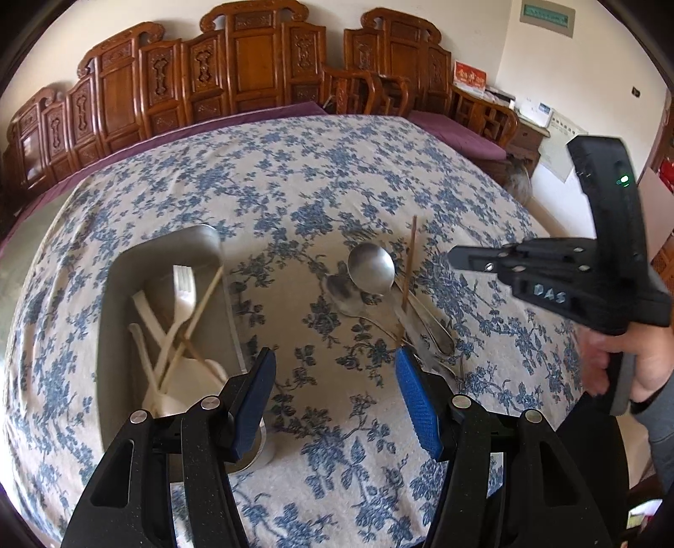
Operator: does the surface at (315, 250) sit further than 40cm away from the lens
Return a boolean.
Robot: False
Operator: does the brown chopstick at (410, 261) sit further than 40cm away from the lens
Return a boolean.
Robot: False
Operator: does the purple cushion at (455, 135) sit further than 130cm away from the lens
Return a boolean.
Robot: False
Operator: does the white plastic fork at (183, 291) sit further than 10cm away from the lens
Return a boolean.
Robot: True
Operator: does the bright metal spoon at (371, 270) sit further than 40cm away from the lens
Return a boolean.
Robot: False
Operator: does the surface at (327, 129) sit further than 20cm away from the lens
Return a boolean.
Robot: True
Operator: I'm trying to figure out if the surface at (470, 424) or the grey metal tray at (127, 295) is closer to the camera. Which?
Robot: surface at (470, 424)
